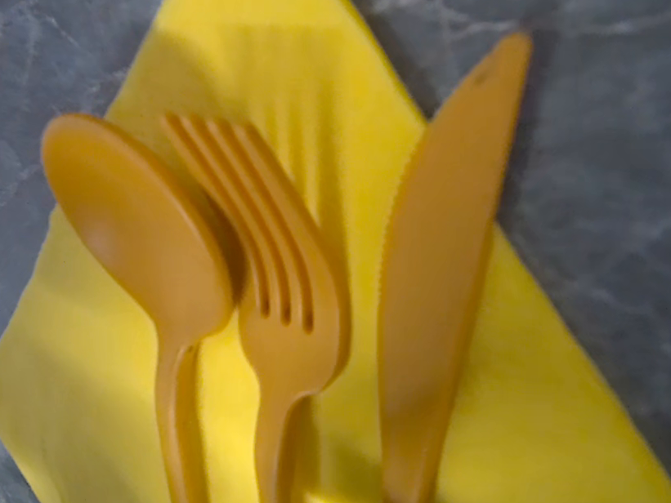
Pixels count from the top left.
Input: how far away is pixel (398,121) from the camera in this shot
Tell me briefly.
Output: About 7.4 cm.
Input: how far away is pixel (233,198) from the camera in this shot
Tell me briefly.
Output: About 9.0 cm.
Input: how far away is pixel (431,317) from the camera in this shot
Tell me briefly.
Output: About 7.7 cm.
Input: how far away is pixel (364,278) from the camera in this shot
Tell me briefly.
Output: About 8.3 cm.
